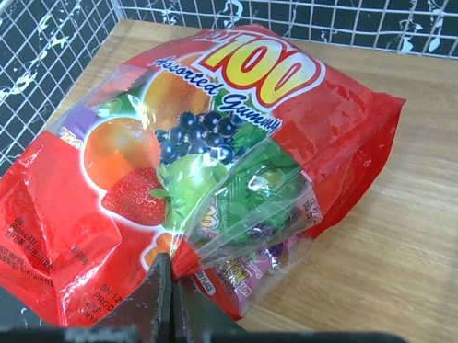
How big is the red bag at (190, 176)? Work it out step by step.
Actual size: about 15.6 cm
Opposite edges: (45, 319), (312, 58)
Apparent size = sqrt((312 - 45)^2 + (319 - 58)^2) = 373 px
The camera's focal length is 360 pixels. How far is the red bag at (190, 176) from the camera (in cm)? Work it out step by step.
Distance from the camera = focal length * actual size / apparent size = 360 * 15.6 / 373 = 15.1 cm
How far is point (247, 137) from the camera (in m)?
0.138
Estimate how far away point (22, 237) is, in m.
0.155
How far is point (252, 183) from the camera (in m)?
0.132
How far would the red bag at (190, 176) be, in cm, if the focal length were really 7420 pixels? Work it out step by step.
Distance from the camera = focal length * actual size / apparent size = 7420 * 15.6 / 373 = 310.3 cm
